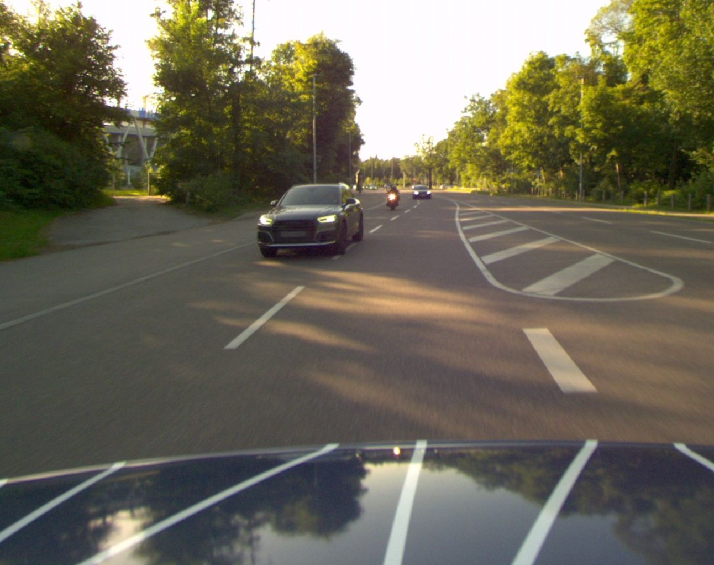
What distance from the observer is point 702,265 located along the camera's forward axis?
8750 millimetres

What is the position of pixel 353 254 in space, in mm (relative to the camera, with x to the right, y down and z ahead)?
(-8, -699, 12347)

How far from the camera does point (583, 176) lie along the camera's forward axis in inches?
1681

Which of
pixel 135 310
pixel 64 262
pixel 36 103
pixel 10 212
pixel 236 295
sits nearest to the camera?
pixel 135 310

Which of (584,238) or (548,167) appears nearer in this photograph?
(584,238)

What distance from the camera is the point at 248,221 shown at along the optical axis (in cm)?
2592

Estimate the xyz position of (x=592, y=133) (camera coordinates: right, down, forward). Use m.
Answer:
(20.75, -12.79, 40.34)

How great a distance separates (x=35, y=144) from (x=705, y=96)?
30232mm

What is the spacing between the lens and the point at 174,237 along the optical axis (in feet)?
62.3

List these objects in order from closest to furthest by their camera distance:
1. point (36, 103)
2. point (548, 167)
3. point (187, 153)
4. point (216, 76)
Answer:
1. point (36, 103)
2. point (187, 153)
3. point (216, 76)
4. point (548, 167)

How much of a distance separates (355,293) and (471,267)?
9.48ft

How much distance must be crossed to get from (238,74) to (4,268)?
21.7m

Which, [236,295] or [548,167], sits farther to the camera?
[548,167]

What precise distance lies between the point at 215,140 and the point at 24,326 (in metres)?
24.1

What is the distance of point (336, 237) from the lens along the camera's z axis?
11.1 meters

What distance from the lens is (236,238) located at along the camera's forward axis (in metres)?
17.7

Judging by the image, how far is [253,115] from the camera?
32.8m

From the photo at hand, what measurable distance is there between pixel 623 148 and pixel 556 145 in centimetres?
967

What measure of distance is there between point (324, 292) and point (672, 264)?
6502 millimetres

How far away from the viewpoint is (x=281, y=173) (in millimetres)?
36237

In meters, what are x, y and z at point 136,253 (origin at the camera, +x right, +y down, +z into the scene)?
(-5.88, -0.91, 14.75)

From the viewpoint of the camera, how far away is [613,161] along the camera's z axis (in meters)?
41.6

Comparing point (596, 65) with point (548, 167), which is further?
point (548, 167)
